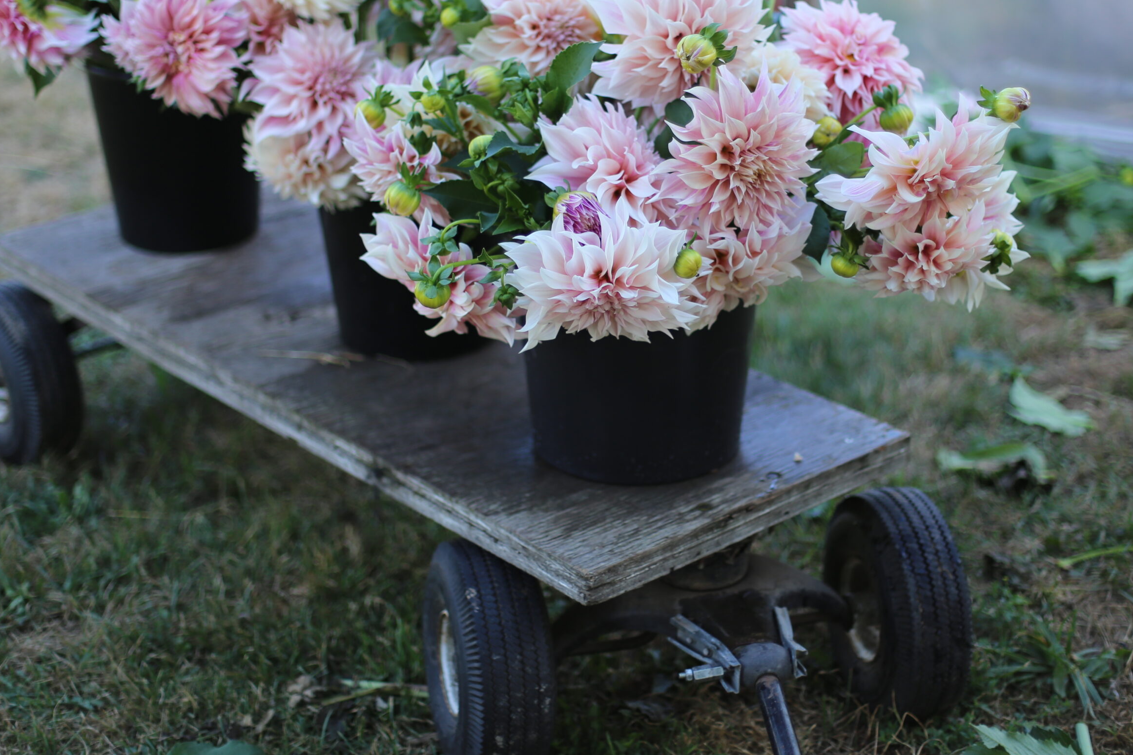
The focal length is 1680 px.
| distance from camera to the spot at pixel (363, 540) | 2.36 metres |
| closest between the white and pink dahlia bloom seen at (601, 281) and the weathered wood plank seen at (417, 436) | The white and pink dahlia bloom |
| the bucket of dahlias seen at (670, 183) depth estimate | 1.58 metres |
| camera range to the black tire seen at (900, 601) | 1.87 metres |
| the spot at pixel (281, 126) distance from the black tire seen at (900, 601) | 0.87 metres |
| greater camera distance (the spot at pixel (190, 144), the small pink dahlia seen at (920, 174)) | The spot at pixel (190, 144) |
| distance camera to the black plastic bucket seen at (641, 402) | 1.74 metres |
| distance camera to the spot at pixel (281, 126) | 1.85 metres |
